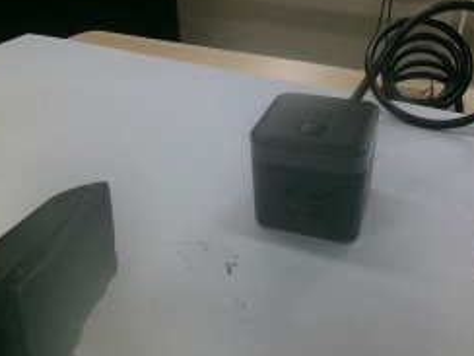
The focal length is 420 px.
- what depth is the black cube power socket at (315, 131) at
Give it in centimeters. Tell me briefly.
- The black cube power socket at (315, 131) sits about 21.0 cm away.
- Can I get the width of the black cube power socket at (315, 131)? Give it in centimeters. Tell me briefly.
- Something like 5.7 cm.
